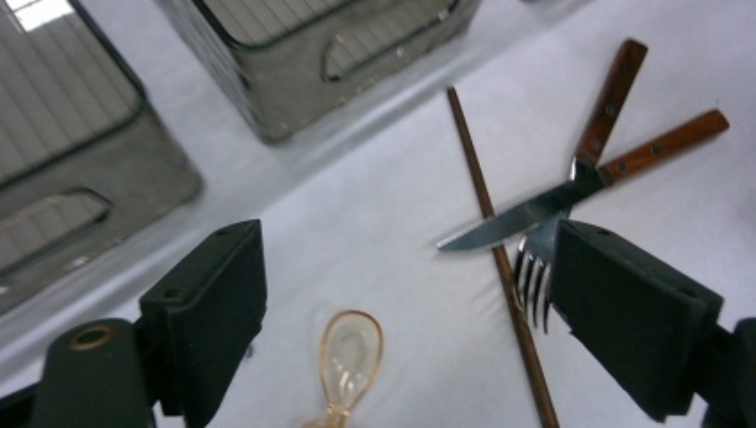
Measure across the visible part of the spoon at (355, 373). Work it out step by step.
True size: about 2.6 cm
Edge pixels: (319, 366), (375, 377)
Size in pixels = sqrt((375 - 319)^2 + (377 - 366)^2) = 57 px
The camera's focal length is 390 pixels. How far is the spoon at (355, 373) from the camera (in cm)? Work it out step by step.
Depth = focal length * true size / size in pixels = 390 * 2.6 / 57 = 17.8 cm
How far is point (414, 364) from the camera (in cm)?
18.2
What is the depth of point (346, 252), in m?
0.194
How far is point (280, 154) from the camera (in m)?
0.204
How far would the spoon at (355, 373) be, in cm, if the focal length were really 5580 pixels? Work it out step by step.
Depth = focal length * true size / size in pixels = 5580 * 2.6 / 57 = 254.5 cm
